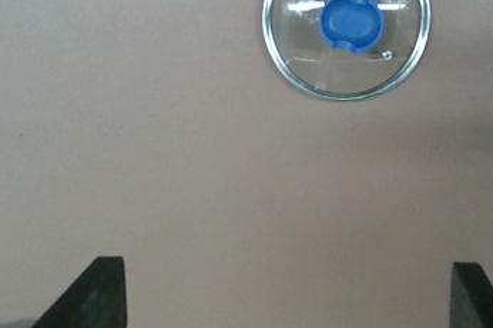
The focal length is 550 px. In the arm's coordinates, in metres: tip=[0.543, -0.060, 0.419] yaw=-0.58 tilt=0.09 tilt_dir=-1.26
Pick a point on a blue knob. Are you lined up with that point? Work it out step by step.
Blue knob: at (352, 20)
Spot straight below the gripper: (287, 87)
Gap right in the picture ≈ 0.064 m
Gap up in the picture ≈ 0.070 m
Picture right, in the arm's axes = (cos(yaw), sin(yaw)) = (cos(-0.58), sin(-0.58)) = (0.836, -0.548)
Picture up, in the arm's axes = (-sin(yaw), cos(yaw)) = (0.548, 0.836)
Move = gap right · picture right + gap up · picture up = 0.064 · (0.836, -0.548) + 0.070 · (0.548, 0.836) = (0.092, 0.023) m
Goal = tip + move = (0.543, -0.060) + (0.092, 0.023) = (0.635, -0.037) m
Length of the move = √(0.092² + 0.023²) = 0.095 m
Lined up (within 0.02 m)? 0.095 ≥ 0.02, so no
